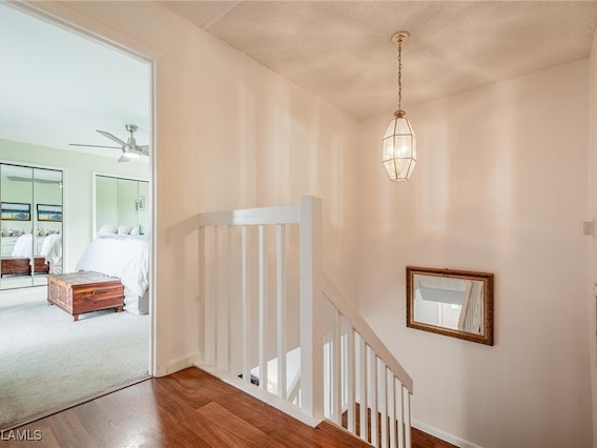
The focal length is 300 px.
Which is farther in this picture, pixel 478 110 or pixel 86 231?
pixel 86 231

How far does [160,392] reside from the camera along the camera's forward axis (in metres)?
1.57

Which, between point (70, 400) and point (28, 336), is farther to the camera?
point (28, 336)

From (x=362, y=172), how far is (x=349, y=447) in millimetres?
2996

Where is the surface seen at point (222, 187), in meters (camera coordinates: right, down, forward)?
(-0.54, -0.26, 2.13)

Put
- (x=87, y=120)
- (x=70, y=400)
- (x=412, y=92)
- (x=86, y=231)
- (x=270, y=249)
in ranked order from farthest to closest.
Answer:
(x=86, y=231)
(x=87, y=120)
(x=412, y=92)
(x=270, y=249)
(x=70, y=400)

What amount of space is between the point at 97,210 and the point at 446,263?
610 centimetres

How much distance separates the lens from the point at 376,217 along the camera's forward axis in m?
3.54

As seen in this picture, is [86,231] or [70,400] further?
[86,231]

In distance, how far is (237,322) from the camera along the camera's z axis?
7.22ft

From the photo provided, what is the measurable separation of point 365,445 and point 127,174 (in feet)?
21.8

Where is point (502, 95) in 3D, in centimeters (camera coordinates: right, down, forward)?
(193, -121, 276)

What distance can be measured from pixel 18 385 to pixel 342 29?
296 centimetres

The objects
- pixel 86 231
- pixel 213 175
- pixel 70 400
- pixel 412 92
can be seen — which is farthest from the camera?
pixel 86 231

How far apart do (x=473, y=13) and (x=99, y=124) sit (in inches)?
178

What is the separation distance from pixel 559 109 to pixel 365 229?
210cm

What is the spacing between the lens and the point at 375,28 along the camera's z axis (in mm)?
1997

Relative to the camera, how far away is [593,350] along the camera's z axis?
218 cm

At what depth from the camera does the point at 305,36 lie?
211 cm

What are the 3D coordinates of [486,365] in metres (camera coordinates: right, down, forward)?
(1.80, 1.35, 2.81)

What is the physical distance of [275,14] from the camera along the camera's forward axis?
1.89m

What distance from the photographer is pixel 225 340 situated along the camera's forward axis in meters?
2.00

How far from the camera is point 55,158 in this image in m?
5.30
